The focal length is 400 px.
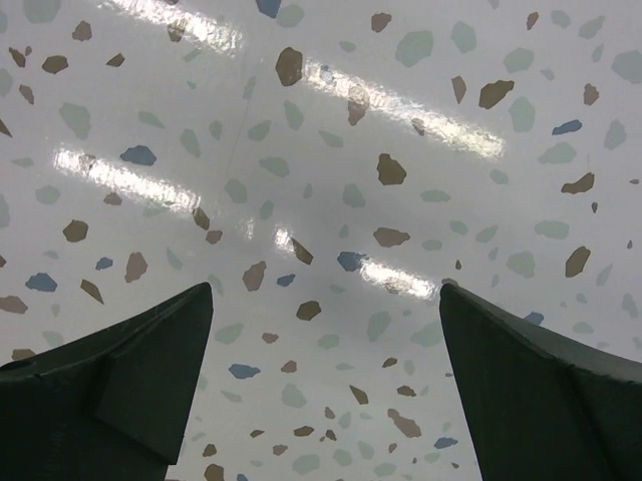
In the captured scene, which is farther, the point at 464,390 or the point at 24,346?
the point at 24,346

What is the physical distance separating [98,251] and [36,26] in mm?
121

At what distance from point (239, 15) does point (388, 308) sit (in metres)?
0.183

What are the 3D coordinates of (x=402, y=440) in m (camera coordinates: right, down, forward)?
(0.051, 0.135, 0.273)

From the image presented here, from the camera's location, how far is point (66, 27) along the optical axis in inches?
7.91

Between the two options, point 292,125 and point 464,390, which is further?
point 292,125

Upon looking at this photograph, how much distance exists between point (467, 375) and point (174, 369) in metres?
0.087

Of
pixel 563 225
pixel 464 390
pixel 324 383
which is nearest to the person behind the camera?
pixel 464 390

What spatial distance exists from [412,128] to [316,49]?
2.59 inches

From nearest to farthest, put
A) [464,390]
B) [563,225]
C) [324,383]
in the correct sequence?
[464,390] → [563,225] → [324,383]

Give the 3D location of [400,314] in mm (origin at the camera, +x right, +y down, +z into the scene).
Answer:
(45, 42, 246)

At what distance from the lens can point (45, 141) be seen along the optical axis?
216 millimetres

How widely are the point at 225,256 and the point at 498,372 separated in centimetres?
17.3

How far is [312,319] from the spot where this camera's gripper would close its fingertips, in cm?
10.2

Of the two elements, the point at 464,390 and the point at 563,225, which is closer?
the point at 464,390

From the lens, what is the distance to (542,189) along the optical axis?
0.741 ft

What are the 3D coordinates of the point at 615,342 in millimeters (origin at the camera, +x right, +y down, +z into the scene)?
(186, 62, 253)

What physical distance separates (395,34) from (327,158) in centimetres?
7.3

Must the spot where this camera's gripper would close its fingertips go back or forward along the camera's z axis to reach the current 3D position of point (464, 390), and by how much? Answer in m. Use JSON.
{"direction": "back", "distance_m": 0.027}

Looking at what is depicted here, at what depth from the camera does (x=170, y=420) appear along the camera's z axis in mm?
110

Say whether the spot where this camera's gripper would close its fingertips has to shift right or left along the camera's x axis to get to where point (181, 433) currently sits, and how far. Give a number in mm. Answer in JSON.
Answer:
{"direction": "left", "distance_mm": 43}

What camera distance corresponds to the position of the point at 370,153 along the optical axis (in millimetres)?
220

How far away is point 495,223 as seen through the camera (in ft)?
0.758

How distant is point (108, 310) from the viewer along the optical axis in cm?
24.4

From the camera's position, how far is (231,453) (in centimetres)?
27.4

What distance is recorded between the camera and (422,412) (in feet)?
0.875

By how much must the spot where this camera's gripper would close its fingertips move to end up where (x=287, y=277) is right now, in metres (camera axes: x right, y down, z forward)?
(-0.024, 0.001, 0.090)
